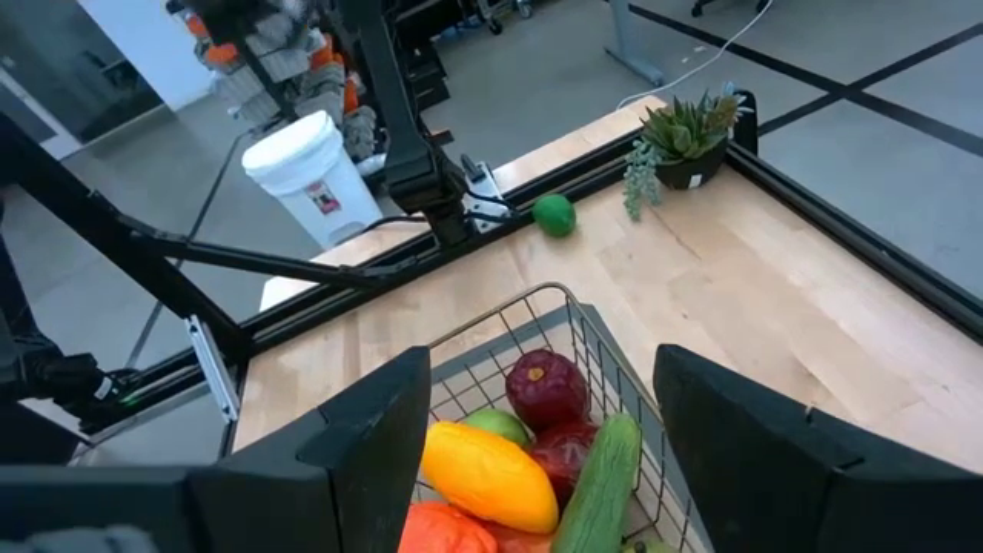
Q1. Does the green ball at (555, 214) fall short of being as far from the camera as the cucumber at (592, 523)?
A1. no

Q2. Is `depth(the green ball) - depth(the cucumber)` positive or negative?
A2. positive

